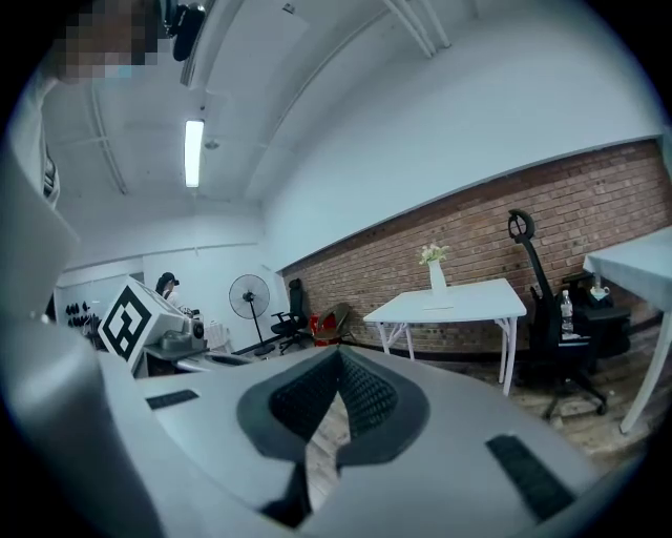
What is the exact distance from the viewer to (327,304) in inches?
93.23

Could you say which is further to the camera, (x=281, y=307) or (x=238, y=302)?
(x=281, y=307)

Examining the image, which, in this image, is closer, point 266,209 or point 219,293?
point 219,293

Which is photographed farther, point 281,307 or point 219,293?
point 281,307

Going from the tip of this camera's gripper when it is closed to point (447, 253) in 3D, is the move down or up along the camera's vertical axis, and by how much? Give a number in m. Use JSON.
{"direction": "up", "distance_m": 0.175}

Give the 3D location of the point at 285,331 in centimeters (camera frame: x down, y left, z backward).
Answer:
(102.2, 87.8, -240.1)

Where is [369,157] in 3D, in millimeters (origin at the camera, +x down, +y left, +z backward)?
(-1102, -295, -1365)

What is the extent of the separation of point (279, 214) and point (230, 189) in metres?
1.291

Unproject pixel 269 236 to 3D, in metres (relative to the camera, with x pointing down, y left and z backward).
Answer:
(-0.682, 1.505, -3.219)

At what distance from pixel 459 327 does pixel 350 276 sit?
128.9cm

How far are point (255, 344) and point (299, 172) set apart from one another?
3157 mm

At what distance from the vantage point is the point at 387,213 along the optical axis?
4.414 feet

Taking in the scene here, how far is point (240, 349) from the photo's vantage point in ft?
8.234

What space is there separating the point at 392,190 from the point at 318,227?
1.068 meters

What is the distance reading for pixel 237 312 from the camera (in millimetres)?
2500

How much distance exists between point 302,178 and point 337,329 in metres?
2.132

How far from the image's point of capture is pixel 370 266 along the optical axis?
1729mm

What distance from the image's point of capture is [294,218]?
2423 mm

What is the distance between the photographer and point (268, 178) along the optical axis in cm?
269.9

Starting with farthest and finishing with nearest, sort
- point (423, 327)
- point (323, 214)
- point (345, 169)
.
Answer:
point (323, 214) → point (345, 169) → point (423, 327)

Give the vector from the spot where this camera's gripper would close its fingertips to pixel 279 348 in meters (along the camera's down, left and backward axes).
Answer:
(1.380, 1.059, -2.469)

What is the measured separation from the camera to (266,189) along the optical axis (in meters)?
3.049

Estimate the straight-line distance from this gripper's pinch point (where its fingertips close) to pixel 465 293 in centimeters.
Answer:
102.2

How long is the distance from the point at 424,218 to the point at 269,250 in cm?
307.9

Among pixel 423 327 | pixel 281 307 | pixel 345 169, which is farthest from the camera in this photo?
pixel 281 307

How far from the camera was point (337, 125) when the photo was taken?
154.2 centimetres

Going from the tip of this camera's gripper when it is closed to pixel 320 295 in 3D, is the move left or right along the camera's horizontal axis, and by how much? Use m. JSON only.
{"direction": "left", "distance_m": 0.281}
